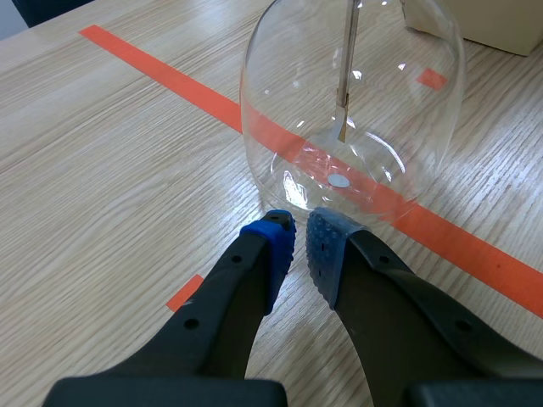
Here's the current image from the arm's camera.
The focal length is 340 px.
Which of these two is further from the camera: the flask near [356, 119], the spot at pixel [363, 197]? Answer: The flask near [356, 119]
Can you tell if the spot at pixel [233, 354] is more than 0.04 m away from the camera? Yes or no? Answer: Yes
